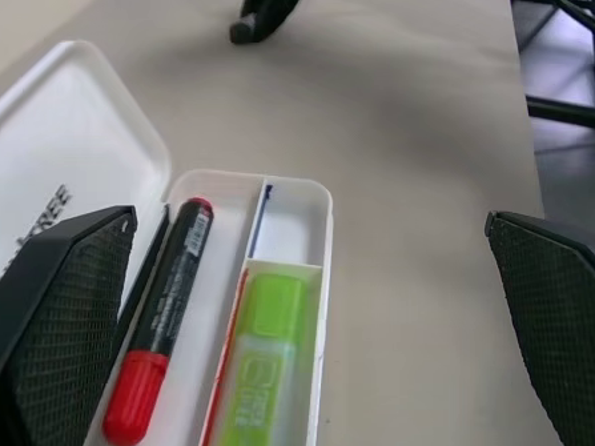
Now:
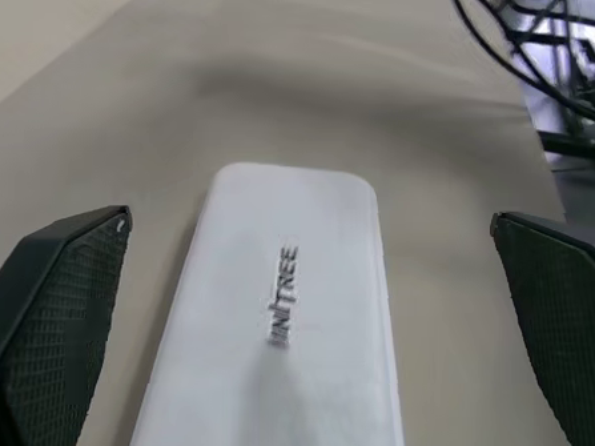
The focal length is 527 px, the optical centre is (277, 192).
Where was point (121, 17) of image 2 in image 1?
out of view
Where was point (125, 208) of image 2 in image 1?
on the gripper
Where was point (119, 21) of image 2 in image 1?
out of view
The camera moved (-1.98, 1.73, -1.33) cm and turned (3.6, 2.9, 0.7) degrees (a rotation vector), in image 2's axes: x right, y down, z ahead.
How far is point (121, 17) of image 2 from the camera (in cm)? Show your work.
In image 1: out of view, so can't triangulate
Depth ≈ 56.2 cm
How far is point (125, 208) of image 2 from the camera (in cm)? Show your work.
In image 1: it moves with the camera, so can't triangulate
Depth ≈ 10.3 cm
